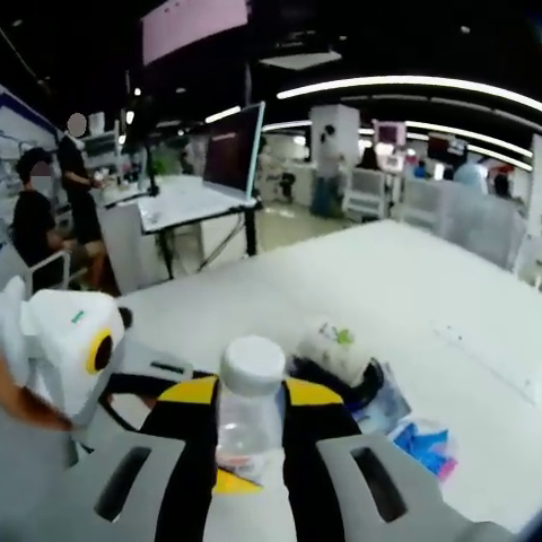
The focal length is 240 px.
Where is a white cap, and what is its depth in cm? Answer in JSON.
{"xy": [254, 361], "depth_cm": 10.9}
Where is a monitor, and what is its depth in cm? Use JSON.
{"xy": [232, 147], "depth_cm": 57.6}
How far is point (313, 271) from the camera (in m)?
0.540
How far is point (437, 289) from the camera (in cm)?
43.5
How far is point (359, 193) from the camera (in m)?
2.441
